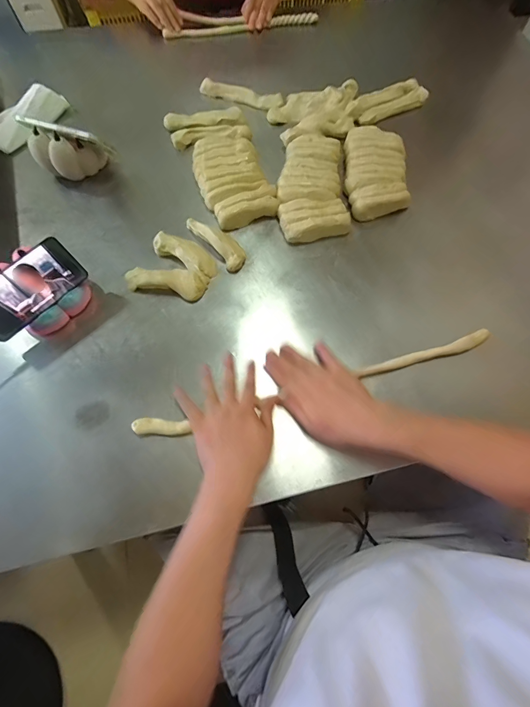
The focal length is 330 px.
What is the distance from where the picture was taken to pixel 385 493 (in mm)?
558

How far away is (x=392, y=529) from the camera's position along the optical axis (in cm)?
51.9

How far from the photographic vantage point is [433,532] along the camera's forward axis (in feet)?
1.628

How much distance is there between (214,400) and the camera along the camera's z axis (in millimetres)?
472

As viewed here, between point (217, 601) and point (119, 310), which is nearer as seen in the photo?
point (217, 601)

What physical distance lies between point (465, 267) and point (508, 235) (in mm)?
90

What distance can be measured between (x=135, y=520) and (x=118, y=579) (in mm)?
737

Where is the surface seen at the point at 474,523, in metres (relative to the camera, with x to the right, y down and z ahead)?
(0.315, 0.255, 0.494)

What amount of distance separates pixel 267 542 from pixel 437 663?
314mm

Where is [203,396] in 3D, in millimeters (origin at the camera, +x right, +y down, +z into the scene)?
(-89, 63, 479)

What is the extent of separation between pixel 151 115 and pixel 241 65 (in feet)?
0.919

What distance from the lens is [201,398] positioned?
47.6 cm

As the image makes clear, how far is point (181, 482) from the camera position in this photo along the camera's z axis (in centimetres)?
44.7

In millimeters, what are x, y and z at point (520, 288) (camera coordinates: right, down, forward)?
(533, -135, 686)

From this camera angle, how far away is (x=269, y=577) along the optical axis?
0.489 m

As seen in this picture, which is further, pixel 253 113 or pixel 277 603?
pixel 253 113

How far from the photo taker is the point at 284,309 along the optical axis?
565mm

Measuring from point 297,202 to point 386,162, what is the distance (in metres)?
0.195

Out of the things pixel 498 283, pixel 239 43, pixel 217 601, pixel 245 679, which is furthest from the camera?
pixel 239 43

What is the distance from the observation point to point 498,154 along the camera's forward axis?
38.06 inches

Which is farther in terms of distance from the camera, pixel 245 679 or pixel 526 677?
pixel 245 679

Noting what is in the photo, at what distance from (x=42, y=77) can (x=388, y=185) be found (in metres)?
0.958

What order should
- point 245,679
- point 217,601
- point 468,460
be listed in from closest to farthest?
point 217,601 → point 468,460 → point 245,679
